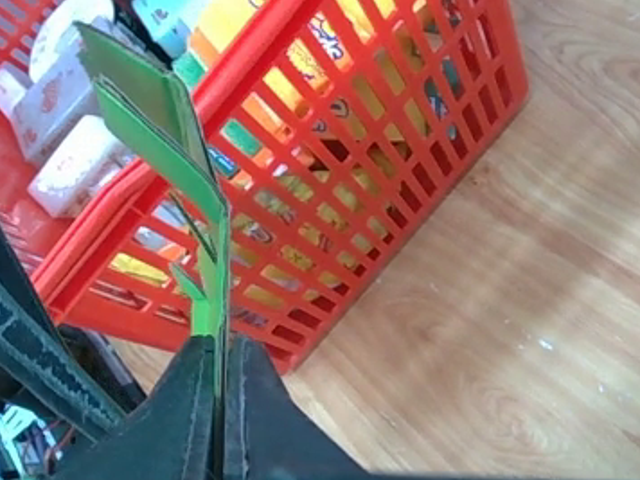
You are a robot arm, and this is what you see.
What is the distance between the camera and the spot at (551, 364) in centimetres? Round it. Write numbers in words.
Forty-five centimetres.
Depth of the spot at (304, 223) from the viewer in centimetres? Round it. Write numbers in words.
Forty-three centimetres.
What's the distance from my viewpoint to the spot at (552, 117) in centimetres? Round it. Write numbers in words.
Fifty-one centimetres.
